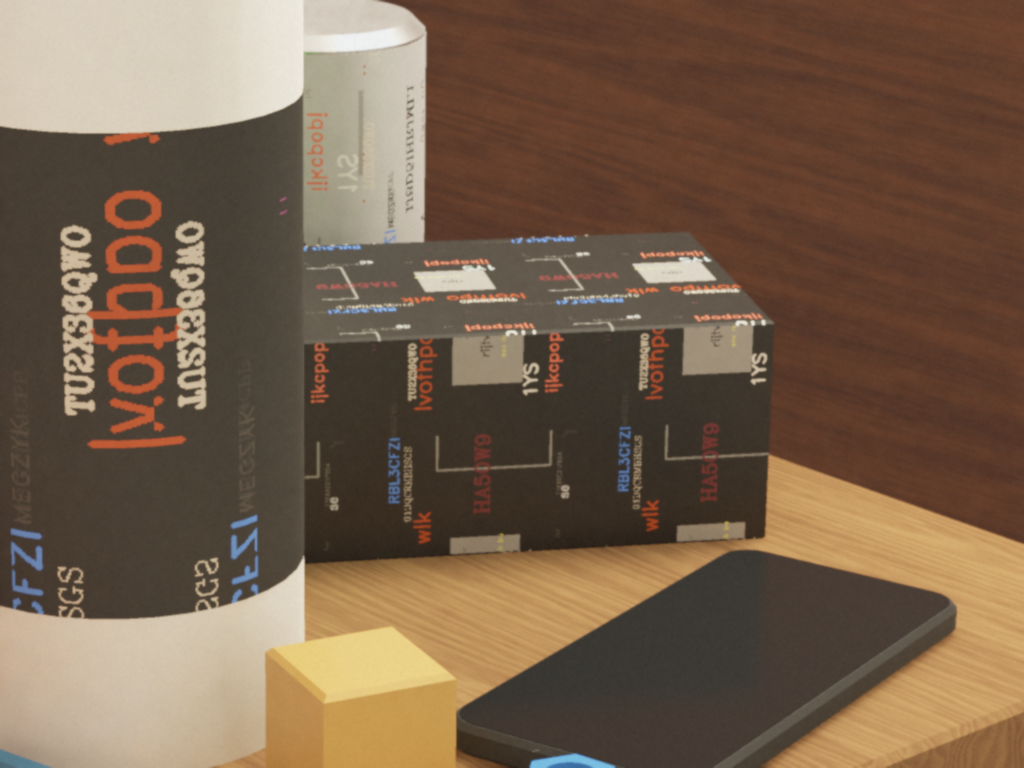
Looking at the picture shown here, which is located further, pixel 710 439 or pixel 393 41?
pixel 393 41

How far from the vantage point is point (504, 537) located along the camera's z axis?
0.929 meters

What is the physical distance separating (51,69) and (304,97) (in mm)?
266

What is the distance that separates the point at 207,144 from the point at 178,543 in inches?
3.69

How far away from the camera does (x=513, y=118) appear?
1.529 meters

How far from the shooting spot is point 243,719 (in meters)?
0.796

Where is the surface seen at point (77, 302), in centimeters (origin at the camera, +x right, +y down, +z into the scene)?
(-9.7, -1.8, 75.0)

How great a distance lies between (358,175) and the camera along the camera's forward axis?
100.8 cm

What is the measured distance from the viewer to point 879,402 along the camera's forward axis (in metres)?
1.392

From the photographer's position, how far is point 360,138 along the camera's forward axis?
100.5cm

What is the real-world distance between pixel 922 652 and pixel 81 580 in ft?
0.740

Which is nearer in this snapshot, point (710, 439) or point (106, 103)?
point (106, 103)

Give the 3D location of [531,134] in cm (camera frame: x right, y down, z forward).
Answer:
(0.9, -11.3, 152.2)

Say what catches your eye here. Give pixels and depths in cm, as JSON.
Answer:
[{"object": "phone", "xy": [710, 668], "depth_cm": 83.4}]

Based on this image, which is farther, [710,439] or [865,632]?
[710,439]

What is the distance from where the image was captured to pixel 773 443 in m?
1.444

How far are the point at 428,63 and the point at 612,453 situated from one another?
0.664m

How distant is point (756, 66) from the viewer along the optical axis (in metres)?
1.407
